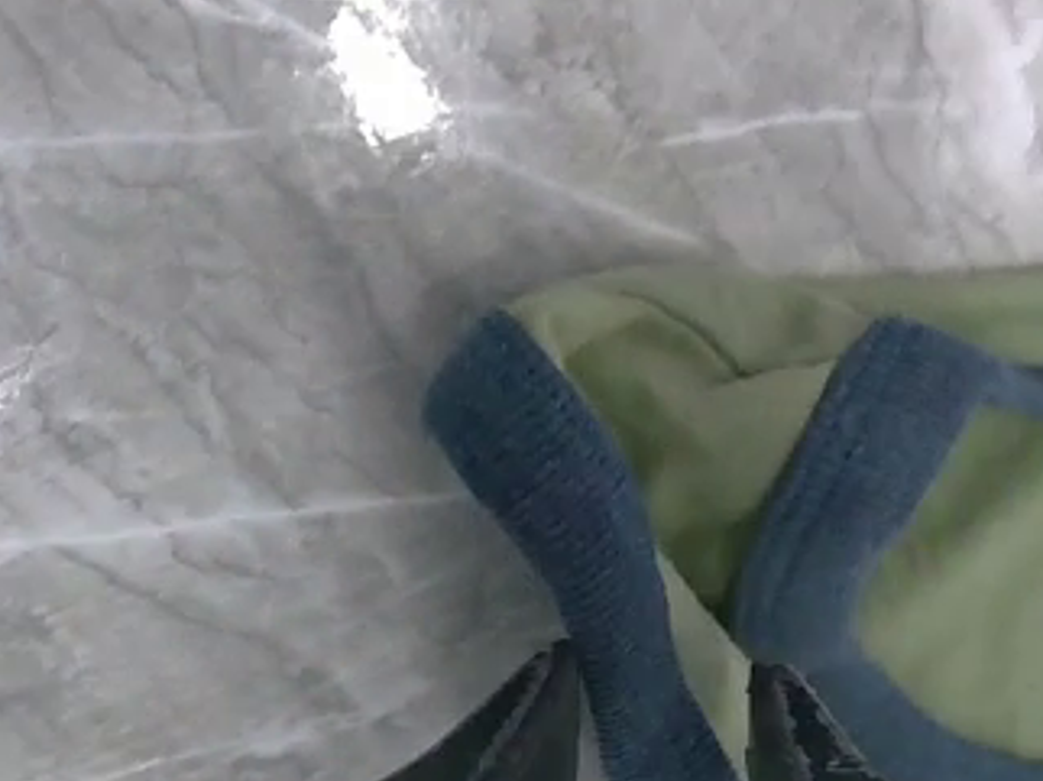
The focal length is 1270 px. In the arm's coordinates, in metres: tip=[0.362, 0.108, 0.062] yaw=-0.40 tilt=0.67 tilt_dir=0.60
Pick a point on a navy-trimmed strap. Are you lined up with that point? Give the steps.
Navy-trimmed strap: pixel (623, 562)
Spot straight below the gripper: (608, 621)
Gap right in the picture ≈ 0.002 m
Gap up in the picture ≈ 0.007 m
Picture right, in the arm's axes = (cos(yaw), sin(yaw)) = (cos(-0.40), sin(-0.40)) = (0.921, -0.389)
Picture up, in the arm's axes = (-sin(yaw), cos(yaw)) = (0.389, 0.921)
Move = gap right · picture right + gap up · picture up = 0.002 · (0.921, -0.389) + 0.007 · (0.389, 0.921) = (0.005, 0.006) m
Target = tip + move = (0.362, 0.108) + (0.005, 0.006) = (0.367, 0.114) m
Length of the move = √(0.005² + 0.006²) = 0.008 m
Lined up (within 0.02 m)? 0.008 < 0.02, so yes
